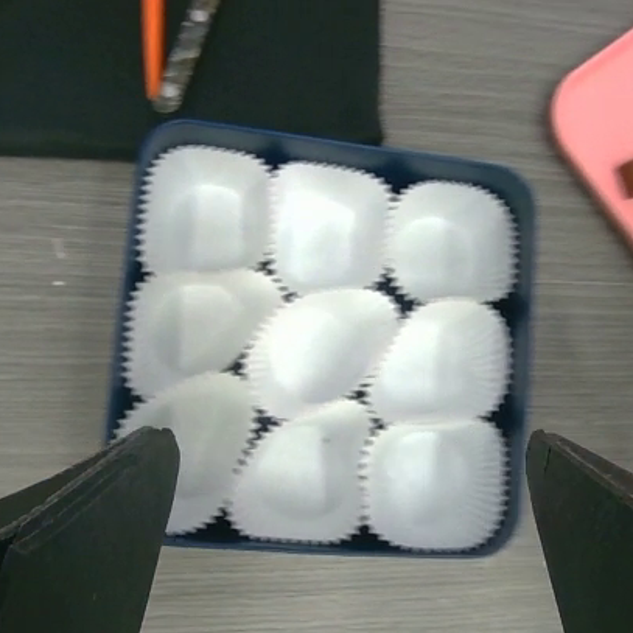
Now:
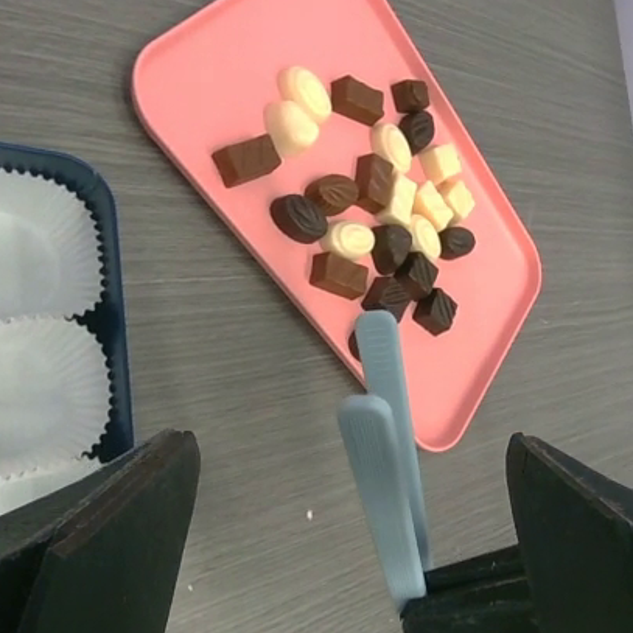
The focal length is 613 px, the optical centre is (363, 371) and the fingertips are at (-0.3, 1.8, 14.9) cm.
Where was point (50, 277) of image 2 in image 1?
[466, 271]
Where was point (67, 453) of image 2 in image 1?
[465, 414]
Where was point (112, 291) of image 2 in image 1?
[523, 284]
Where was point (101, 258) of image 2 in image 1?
[517, 255]
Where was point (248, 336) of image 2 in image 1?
[631, 341]
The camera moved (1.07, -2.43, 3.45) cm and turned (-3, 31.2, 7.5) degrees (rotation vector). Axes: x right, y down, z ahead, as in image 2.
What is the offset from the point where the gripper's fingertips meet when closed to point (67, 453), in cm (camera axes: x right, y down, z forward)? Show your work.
In image 1: (465, 414)
Lens distortion: small
Corrected for the turn = (465, 414) rotated by (3, -31.2, -7.5) degrees = (123, 391)
Disparity in y = 391 - 453 = -62 px
Pixels from centre = 391 - 371 = 20 px
Depth = (focal length * move down - pixels from centre * move ahead) / disparity = (613 * (-2.43) - 20 * 3.45) / (-62) = (-1489.59 - 69) / (-62) = -1558.59 / (-62) = 25.1 cm
Right of the camera = (x - centre x) * depth / focal length = (67 - 363) * 25.1 / 613 = -12.1 cm
Down from the camera = (y - centre y) * depth / focal length = (453 - 371) * 25.1 / 613 = 3.4 cm
Offset = (right, down, depth) - fingertips = (-12.1, 3.4, 25.1) - (-0.3, 1.8, 14.9) = (-11.8, 1.6, 10.2) cm
Between the fingers? no
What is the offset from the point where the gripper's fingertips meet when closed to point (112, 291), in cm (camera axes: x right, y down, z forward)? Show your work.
In image 1: (523, 284)
Lens distortion: small
Corrected for the turn = (523, 284) rotated by (3, -31.2, -7.5) degrees = (166, 251)
Disparity in x = 166 - 112 = 54 px
Pixels from centre = 166 - 363 = -197 px
Depth = (focal length * move right - pixels from centre * move ahead) / disparity = (613 * 1.07 - (-197) * 3.45) / 54 = (655.91 - (-679.65)) / 54 = 1335.56 / 54 = 24.7 cm
Right of the camera = (x - centre x) * depth / focal length = (112 - 363) * 24.7 / 613 = -10.1 cm
Down from the camera = (y - centre y) * depth / focal length = (291 - 371) * 24.7 / 613 = -3.2 cm
Offset = (right, down, depth) - fingertips = (-10.1, -3.2, 24.7) - (-0.3, 1.8, 14.9) = (-9.8, -5.0, 9.8) cm
Between the fingers? no
